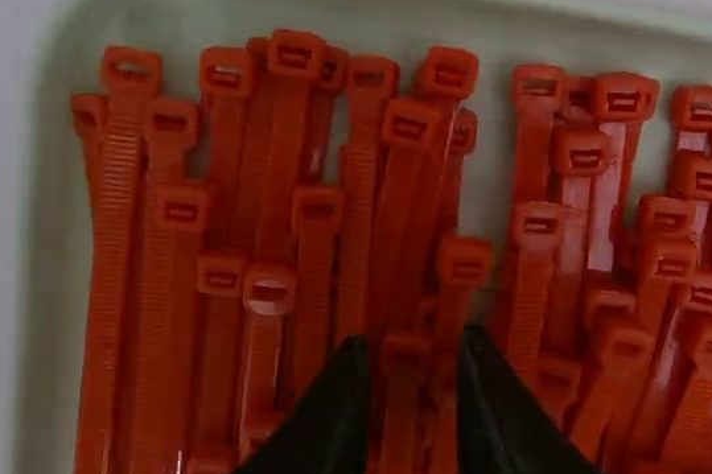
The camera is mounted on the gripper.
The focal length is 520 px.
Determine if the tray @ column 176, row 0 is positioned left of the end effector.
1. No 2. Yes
2. Yes
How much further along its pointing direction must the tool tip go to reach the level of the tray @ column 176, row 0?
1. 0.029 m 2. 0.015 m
1. 0.029 m
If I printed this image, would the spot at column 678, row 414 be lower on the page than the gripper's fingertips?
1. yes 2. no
1. yes
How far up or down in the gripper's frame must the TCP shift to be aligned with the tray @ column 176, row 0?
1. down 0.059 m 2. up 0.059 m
2. up 0.059 m
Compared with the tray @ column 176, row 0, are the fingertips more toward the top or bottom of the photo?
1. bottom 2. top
1. bottom
